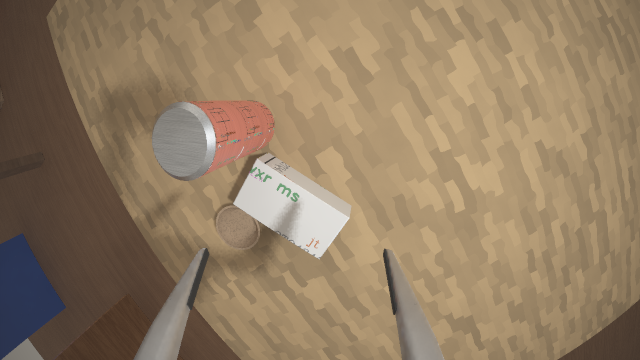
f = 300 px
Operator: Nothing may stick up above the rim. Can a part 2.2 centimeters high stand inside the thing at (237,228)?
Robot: Nope.
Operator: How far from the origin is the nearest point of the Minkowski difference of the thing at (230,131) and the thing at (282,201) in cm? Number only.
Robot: 0.7
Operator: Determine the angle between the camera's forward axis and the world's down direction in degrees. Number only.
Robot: 17
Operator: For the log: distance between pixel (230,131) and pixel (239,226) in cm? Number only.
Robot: 16.5
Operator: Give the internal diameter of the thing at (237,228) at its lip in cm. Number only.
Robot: 5.0
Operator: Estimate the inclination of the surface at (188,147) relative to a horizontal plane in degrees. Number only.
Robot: 0
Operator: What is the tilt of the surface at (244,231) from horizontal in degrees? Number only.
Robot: 0
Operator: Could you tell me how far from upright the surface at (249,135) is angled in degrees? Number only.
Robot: 0
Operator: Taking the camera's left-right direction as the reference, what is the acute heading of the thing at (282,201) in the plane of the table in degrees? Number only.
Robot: 32
